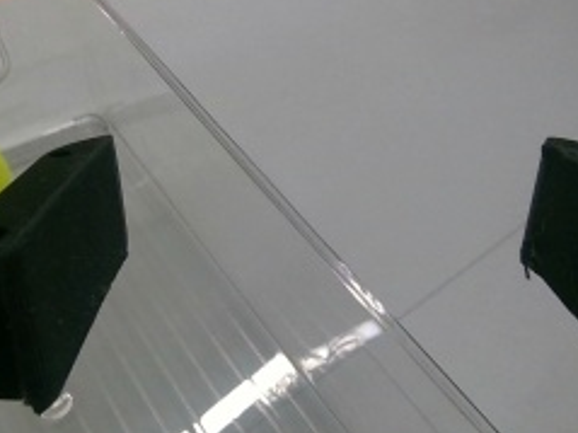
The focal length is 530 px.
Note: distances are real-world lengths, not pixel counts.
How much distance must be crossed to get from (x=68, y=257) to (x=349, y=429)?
0.130m

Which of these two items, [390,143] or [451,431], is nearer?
[451,431]

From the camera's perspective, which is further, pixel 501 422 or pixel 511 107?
pixel 511 107

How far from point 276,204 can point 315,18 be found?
6.16 inches

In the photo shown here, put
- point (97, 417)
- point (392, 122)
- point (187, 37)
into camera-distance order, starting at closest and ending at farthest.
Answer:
point (97, 417) < point (392, 122) < point (187, 37)

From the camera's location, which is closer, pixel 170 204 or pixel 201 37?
pixel 170 204

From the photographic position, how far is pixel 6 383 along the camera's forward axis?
0.075 metres

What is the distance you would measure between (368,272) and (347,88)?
0.119 meters

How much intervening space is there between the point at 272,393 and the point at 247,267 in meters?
0.052

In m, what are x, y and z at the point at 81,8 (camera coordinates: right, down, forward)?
(-0.124, -0.124, 0.311)

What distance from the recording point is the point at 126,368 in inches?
7.19

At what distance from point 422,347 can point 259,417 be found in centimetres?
6.8

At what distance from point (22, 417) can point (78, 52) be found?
0.196 m

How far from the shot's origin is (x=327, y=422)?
7.08 inches

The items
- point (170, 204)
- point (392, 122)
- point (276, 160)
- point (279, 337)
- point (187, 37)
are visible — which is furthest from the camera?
point (187, 37)

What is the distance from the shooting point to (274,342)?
0.195 meters

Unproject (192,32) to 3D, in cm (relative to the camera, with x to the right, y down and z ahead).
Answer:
(-5.7, -10.8, 30.8)

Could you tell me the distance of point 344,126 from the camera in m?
0.272

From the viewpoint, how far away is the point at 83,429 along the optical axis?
6.65 inches

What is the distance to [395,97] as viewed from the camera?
0.292m

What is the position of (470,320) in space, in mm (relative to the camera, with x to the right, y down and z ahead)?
(73, 42, 210)

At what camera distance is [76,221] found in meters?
0.084

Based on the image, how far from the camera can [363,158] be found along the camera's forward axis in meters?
0.260
